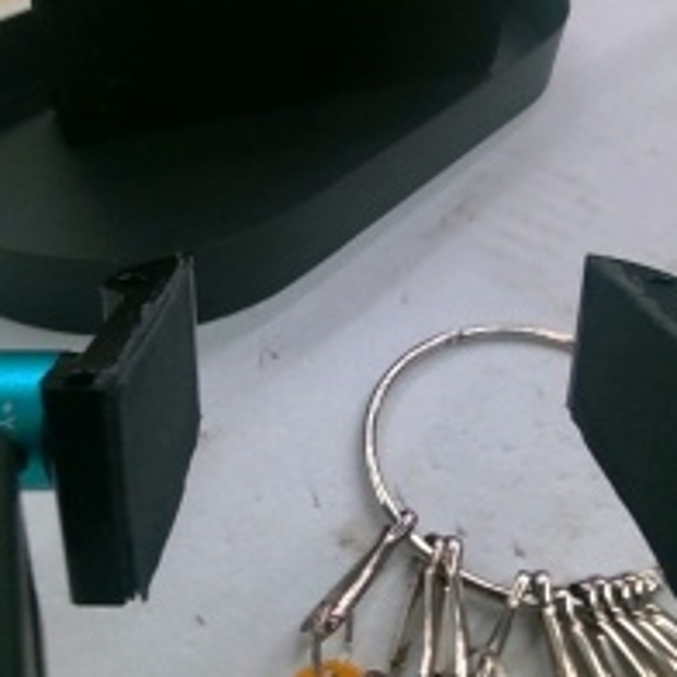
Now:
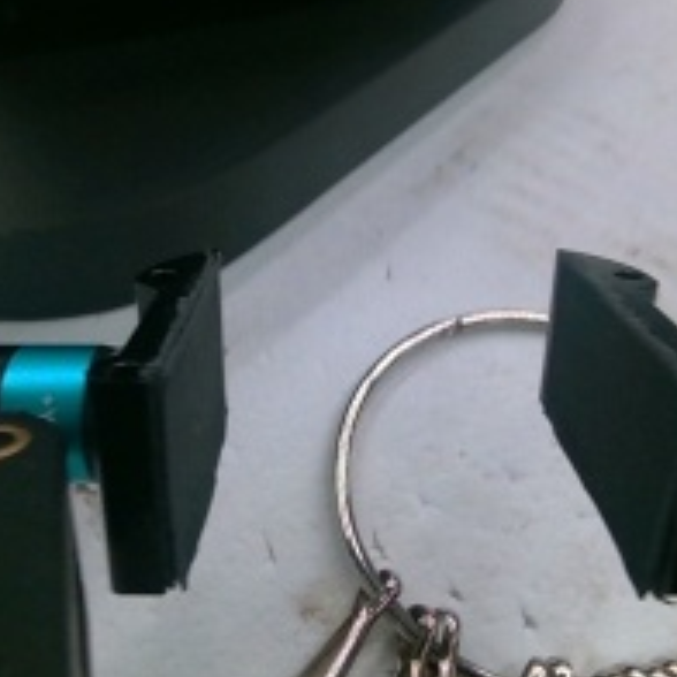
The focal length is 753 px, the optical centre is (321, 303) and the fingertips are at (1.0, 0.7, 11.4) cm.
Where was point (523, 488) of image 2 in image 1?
[514, 457]
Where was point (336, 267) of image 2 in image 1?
[362, 295]
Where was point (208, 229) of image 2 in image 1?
[260, 264]
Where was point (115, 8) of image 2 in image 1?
[181, 101]
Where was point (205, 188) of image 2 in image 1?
[260, 229]
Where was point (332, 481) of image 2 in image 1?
[362, 450]
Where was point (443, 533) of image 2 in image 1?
[450, 488]
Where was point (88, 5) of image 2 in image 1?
[160, 99]
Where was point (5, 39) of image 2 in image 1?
[96, 125]
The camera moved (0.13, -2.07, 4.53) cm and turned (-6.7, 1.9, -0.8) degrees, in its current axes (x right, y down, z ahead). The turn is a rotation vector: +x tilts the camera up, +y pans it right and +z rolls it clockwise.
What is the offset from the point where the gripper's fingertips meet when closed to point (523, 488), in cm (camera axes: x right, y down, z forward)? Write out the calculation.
Match in image 1: (514, 457)
Lens distortion: small
With the camera's turn undone = (514, 457) rotated by (6.7, -1.9, 0.8) degrees = (483, 369)
Shift in y = 369 - 488 = -119 px
Pixels from centre = 369 - 303 = 66 px
Depth = (focal length * move down - pixels from centre * move ahead) / shift = (753 * (-2.07) - 66 * 4.53) / (-119) = (-1558.71 - 298.98) / (-119) = -1857.69 / (-119) = 15.6 cm
Right of the camera = (x - centre x) * depth / focal length = (523 - 321) * 15.6 / 753 = 4.2 cm
Down from the camera = (y - centre y) * depth / focal length = (488 - 303) * 15.6 / 753 = 3.8 cm
From the fingertips = (right, down, depth) - fingertips = (4.2, 3.8, 15.6) - (1.0, 0.7, 11.4) = (3.2, 3.1, 4.2) cm
Is that point where the fingertips would close? no
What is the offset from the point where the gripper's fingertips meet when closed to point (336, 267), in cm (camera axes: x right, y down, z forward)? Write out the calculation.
Match in image 1: (362, 295)
Lens distortion: small
With the camera's turn undone = (362, 295) rotated by (6.7, -1.9, 0.8) degrees = (338, 207)
Shift in y = 207 - 267 = -60 px
Pixels from centre = 207 - 303 = -96 px
Depth = (focal length * move down - pixels from centre * move ahead) / shift = (753 * (-2.07) - (-96) * 4.53) / (-60) = (-1558.71 - (-434.88)) / (-60) = -1123.83 / (-60) = 18.7 cm
Right of the camera = (x - centre x) * depth / focal length = (336 - 321) * 18.7 / 753 = 0.4 cm
Down from the camera = (y - centre y) * depth / focal length = (267 - 303) * 18.7 / 753 = -0.9 cm
From the fingertips = (right, down, depth) - fingertips = (0.4, -0.9, 18.7) - (1.0, 0.7, 11.4) = (-0.6, -1.6, 7.3) cm
Is that point where the fingertips would close? no
